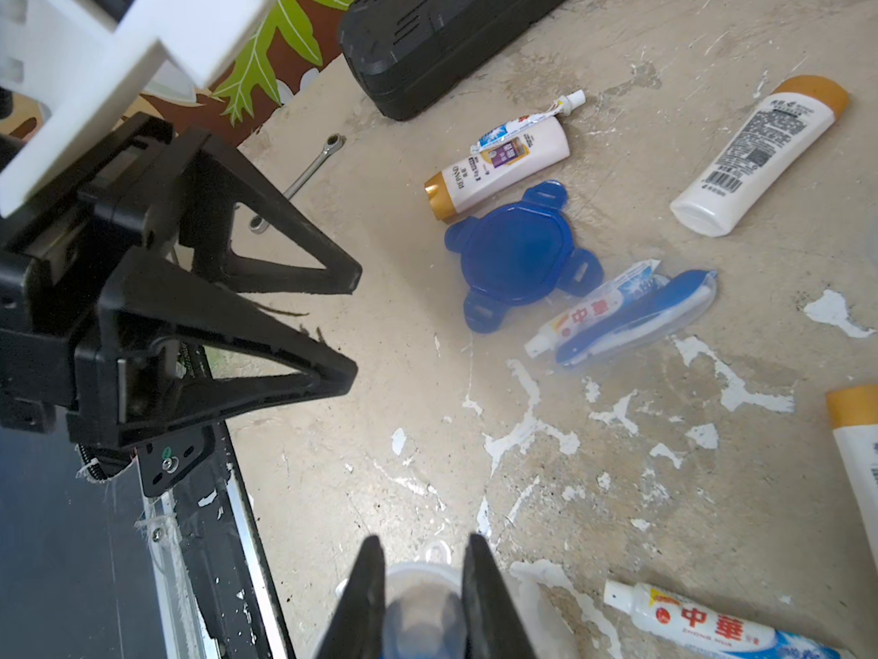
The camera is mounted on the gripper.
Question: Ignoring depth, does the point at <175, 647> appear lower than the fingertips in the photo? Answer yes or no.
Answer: Yes

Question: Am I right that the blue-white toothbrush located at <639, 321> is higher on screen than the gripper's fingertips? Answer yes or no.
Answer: Yes

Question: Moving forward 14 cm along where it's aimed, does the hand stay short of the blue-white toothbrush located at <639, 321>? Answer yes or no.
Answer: Yes

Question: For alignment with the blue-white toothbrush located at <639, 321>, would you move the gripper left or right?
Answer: Right

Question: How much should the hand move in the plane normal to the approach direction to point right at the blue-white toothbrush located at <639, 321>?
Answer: Right 13.6 cm / down 4.2 cm

